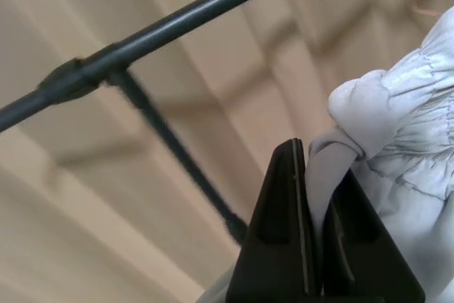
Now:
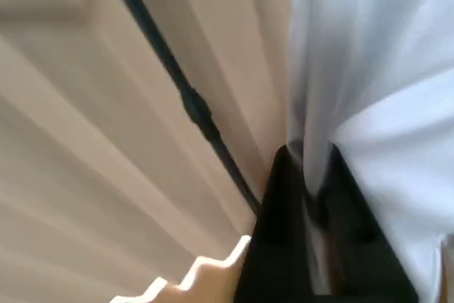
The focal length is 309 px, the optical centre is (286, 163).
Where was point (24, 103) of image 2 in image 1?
[88, 226]
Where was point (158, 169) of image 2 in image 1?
[203, 274]
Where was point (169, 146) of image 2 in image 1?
[213, 251]
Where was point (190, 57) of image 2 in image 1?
[231, 172]
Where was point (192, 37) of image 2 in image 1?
[233, 154]
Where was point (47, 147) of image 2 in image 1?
[104, 261]
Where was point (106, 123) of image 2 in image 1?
[156, 238]
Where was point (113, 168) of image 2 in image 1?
[161, 276]
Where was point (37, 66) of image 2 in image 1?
[101, 197]
